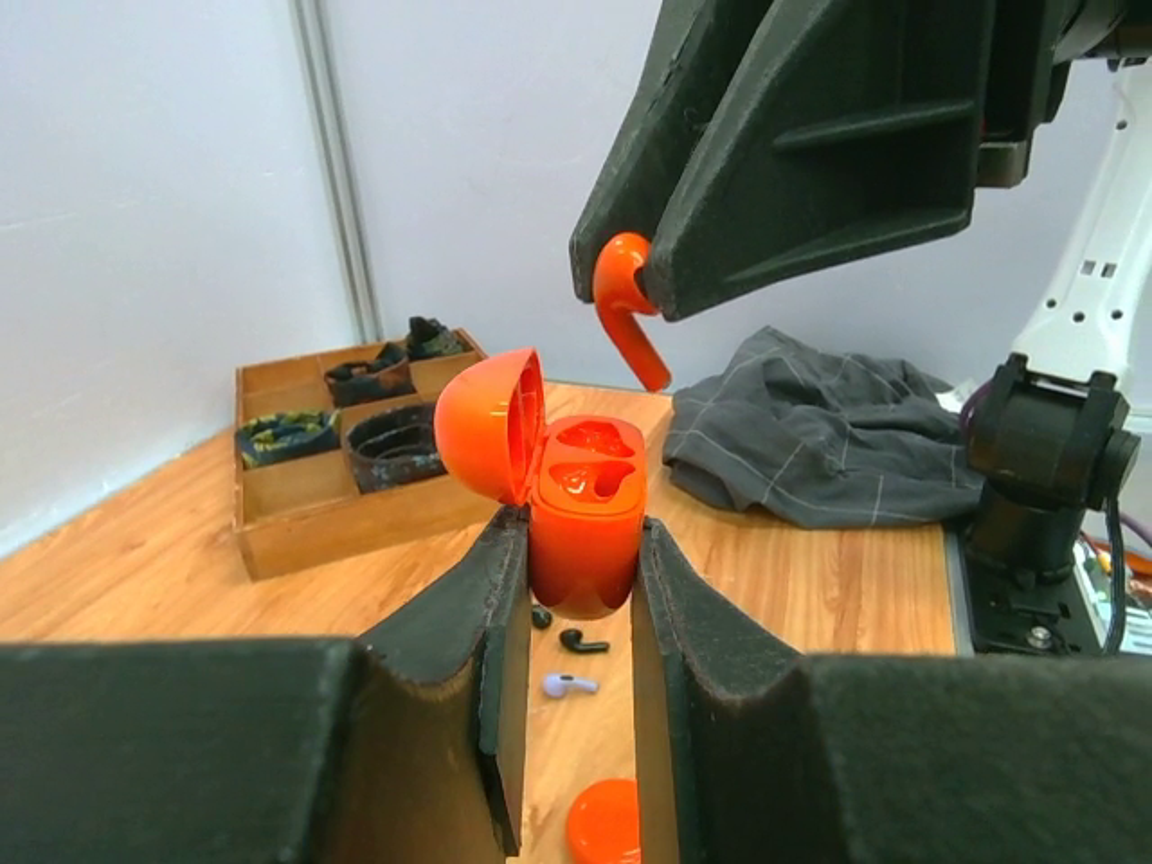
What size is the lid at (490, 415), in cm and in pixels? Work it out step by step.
Actual size ≈ 2.8 cm
Endpoints: (473, 491), (504, 353)
Size in the image = sqrt((504 - 473)^2 + (491 - 353)^2) = 141 px
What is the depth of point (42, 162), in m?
0.581
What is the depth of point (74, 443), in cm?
63.9
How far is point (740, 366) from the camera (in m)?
0.658
